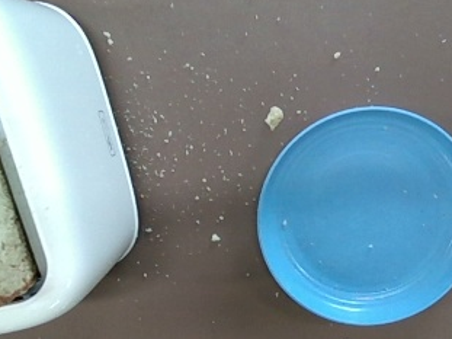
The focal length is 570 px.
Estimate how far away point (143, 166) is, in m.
0.505
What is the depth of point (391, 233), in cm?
51.7
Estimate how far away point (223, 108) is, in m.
0.492
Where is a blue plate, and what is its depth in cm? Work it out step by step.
Location: (371, 201)
Edges: (291, 295), (449, 136)
Apparent span = sqrt((449 - 291)^2 + (295 - 136)^2) = 224 px
Real span ≈ 19.6 cm
Depth = focal length * real span / apparent span = 570 * 19.6 / 224 = 49.9 cm
